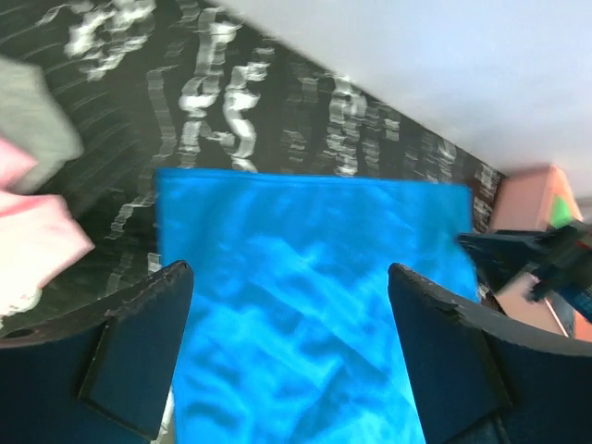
1. does the napkin @ (x=305, y=277) fall within 0.4 m of gripper tips
a. Yes b. No
a.
2. How far across, left or right, is the pink shirt @ (x=28, y=240) from the jaws?
a. left 0.146 m b. right 0.146 m
a.
3. How far must I push the gripper forward so the fingertips line up with the pink shirt @ (x=28, y=240)?
a. 0.014 m b. 0.038 m c. 0.023 m
b.
